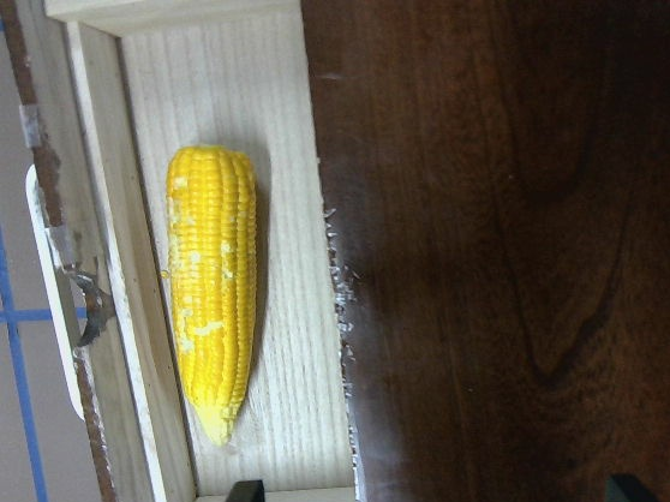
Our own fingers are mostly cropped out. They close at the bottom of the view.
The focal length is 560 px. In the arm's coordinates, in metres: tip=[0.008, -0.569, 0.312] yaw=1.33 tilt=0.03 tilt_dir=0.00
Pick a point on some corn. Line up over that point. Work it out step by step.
Corn: pixel (211, 183)
Going straight down, the gripper lands at: (413, 376)
Gap right in the image ≈ -0.104 m
Gap up in the image ≈ 0.097 m
Image right, in the arm's axes = (cos(yaw), sin(yaw)) = (cos(1.33), sin(1.33)) = (0.238, 0.971)
Image up, in the arm's axes = (-sin(yaw), cos(yaw)) = (-0.971, 0.238)
Move = gap right × image right + gap up × image up = -0.104 × (0.238, 0.971) + 0.097 × (-0.971, 0.238) = (-0.119, -0.078) m
New position = tip + move = (0.008, -0.569) + (-0.119, -0.078) = (-0.111, -0.647) m
Length of the move = √((-0.119)² + (-0.078)²) = 0.142 m
Lined up before the move (within 0.02 m)? 0.142 ≥ 0.02, so no
